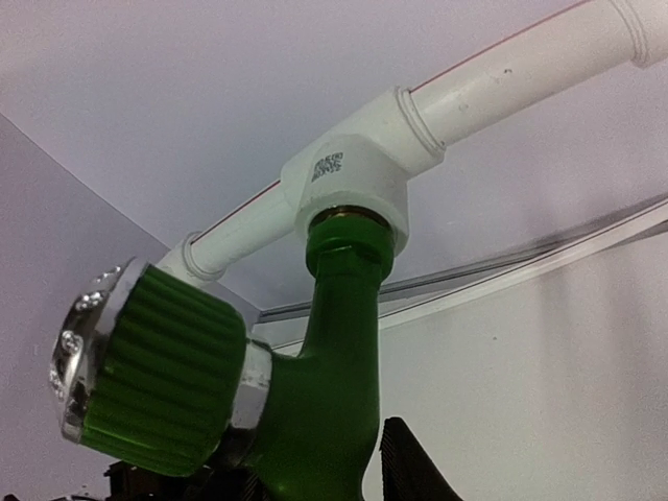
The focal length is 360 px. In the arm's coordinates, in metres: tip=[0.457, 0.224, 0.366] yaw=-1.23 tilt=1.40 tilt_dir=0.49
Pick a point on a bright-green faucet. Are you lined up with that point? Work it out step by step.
Bright-green faucet: at (334, 346)
Going straight down, the gripper lands at: (334, 431)
Error right in the image ≈ 0.018 m
Error up in the image ≈ 0.011 m
Image right, in the arm's axes = (cos(yaw), sin(yaw)) = (cos(-1.23), sin(-1.23)) = (0.334, -0.942)
Image up, in the arm's axes = (-sin(yaw), cos(yaw)) = (0.942, 0.334)
Move = error right × image right + error up × image up = 0.018 × (0.334, -0.942) + 0.011 × (0.942, 0.334) = (0.016, -0.013) m
New position = tip + move = (0.457, 0.224) + (0.016, -0.013) = (0.473, 0.211) m
Length of the move = √(0.016² + (-0.013)²) = 0.021 m
Lined up (within 0.02 m)? 0.021 ≥ 0.02, so no
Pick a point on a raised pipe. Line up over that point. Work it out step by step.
Raised pipe: at (502, 78)
Going straight down, the gripper lands at: (334, 431)
Error right in the image ≈ 0.093 m
Error up in the image ≈ 0.067 m
Image right, in the arm's axes = (cos(yaw), sin(yaw)) = (cos(-1.23), sin(-1.23)) = (0.334, -0.942)
Image up, in the arm's axes = (-sin(yaw), cos(yaw)) = (0.942, 0.334)
Move = error right × image right + error up × image up = 0.093 × (0.334, -0.942) + 0.067 × (0.942, 0.334) = (0.094, -0.065) m
New position = tip + move = (0.457, 0.224) + (0.094, -0.065) = (0.551, 0.159) m
Length of the move = √(0.094² + (-0.065)²) = 0.114 m
Already lined up (within 0.02 m)? 0.114 ≥ 0.02, so no
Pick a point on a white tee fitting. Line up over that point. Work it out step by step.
White tee fitting: at (350, 173)
Going straight down, the gripper lands at: (334, 431)
Error right in the image ≈ 0.035 m
Error up in the image ≈ 0.059 m
Image right, in the arm's axes = (cos(yaw), sin(yaw)) = (cos(-1.23), sin(-1.23)) = (0.334, -0.942)
Image up, in the arm's axes = (-sin(yaw), cos(yaw)) = (0.942, 0.334)
Move = error right × image right + error up × image up = 0.035 × (0.334, -0.942) + 0.059 × (0.942, 0.334) = (0.067, -0.013) m
New position = tip + move = (0.457, 0.224) + (0.067, -0.013) = (0.524, 0.211) m
Length of the move = √(0.067² + (-0.013)²) = 0.068 m
Already lined up (within 0.02 m)? 0.068 ≥ 0.02, so no
